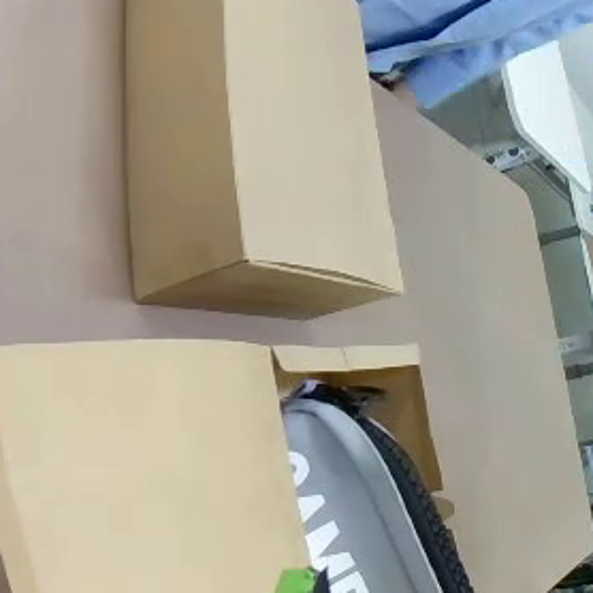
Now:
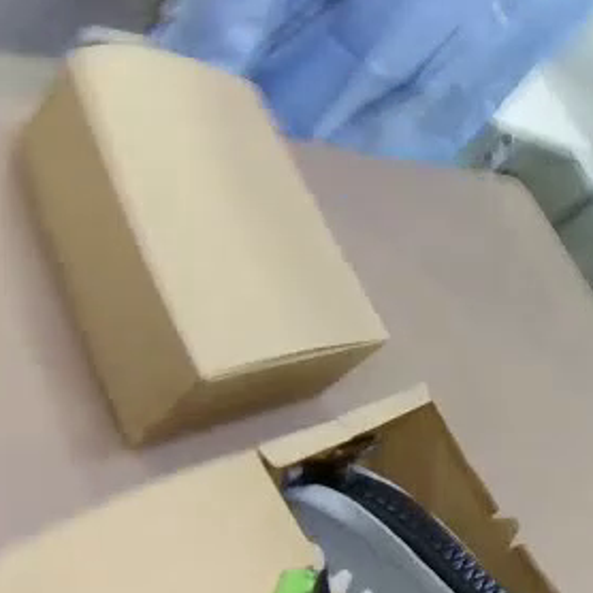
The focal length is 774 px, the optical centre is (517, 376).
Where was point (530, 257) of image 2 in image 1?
[515, 268]
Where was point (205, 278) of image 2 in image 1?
[275, 167]
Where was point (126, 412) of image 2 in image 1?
[144, 264]
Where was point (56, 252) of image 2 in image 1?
[132, 82]
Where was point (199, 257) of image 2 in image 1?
[276, 144]
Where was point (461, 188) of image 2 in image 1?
[480, 181]
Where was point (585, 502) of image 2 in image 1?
[493, 513]
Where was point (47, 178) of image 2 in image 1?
[155, 8]
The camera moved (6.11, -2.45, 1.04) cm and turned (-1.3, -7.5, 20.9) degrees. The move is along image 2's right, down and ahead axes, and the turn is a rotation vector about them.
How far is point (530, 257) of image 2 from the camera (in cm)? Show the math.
Same point in image 1: (515, 268)
Lens distortion: small
Without the rotation = (515, 268) rotated by (1.3, 7.5, -20.9) degrees = (573, 239)
Shift in x = 573 - 530 = 43 px
Pixels from centre = 573 - 517 = 56 px
Depth = (focal length * move right - pixels from centre * move ahead) / shift = (774 * 6.11 - 56 * 1.04) / 43 = (4729.14 - 58.24) / 43 = 4670.9 / 43 = 108.6 cm
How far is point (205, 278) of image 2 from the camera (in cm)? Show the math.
Same point in image 1: (275, 167)
Lens distortion: too large to triangulate
Estimated depth ≈ 41.7 cm
